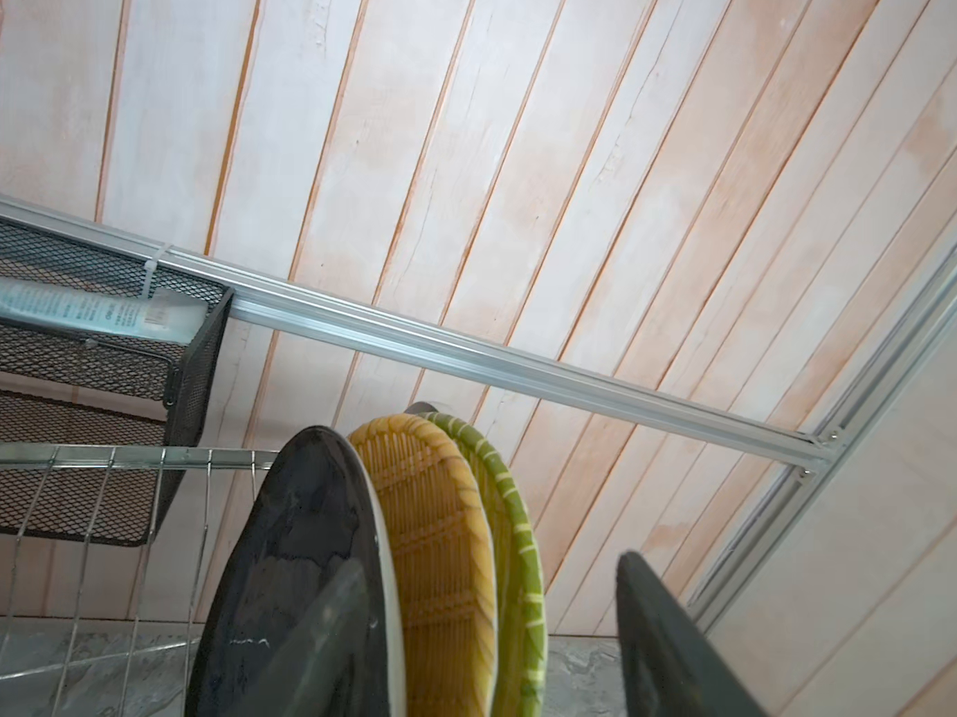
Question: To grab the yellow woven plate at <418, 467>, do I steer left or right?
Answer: left

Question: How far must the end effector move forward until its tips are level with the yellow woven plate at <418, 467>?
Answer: ~9.3 centimetres

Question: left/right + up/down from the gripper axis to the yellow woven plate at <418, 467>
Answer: 3.3 centimetres to the left, then 6.3 centimetres down

